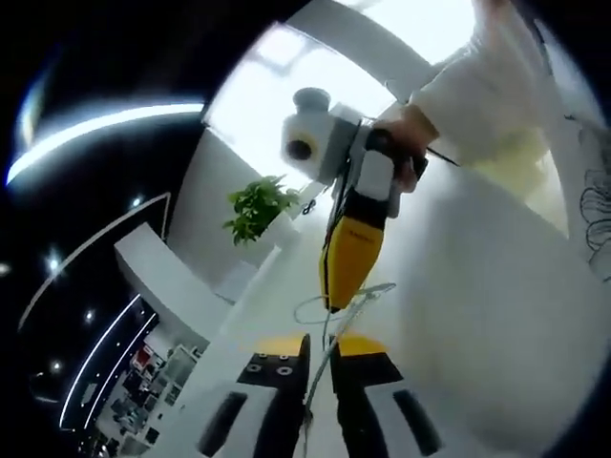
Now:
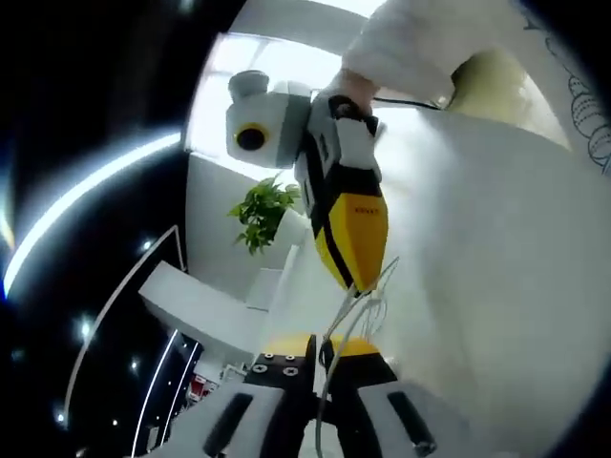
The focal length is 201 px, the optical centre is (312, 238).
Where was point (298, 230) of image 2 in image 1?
[285, 234]
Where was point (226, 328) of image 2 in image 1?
[188, 308]
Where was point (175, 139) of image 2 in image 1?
[195, 109]
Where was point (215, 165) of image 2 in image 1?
[225, 146]
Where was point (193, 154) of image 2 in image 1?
[208, 129]
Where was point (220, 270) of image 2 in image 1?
[198, 250]
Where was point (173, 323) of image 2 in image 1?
[138, 288]
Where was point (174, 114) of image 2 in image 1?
[202, 85]
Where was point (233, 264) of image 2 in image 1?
[212, 248]
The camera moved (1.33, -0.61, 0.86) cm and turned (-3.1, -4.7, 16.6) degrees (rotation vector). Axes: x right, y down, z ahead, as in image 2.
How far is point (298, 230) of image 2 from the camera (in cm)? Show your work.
In image 1: (285, 234)
Lens distortion: small
Corrected for the turn = (285, 234) rotated by (3.1, 4.7, -16.6) degrees = (300, 229)
Disparity in x = 300 - 298 = 2 px, too small to triangulate
Estimated depth ≈ 84.3 cm
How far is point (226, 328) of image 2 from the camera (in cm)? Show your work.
In image 1: (188, 308)
Lens distortion: too large to triangulate
Estimated depth ≈ 240.5 cm
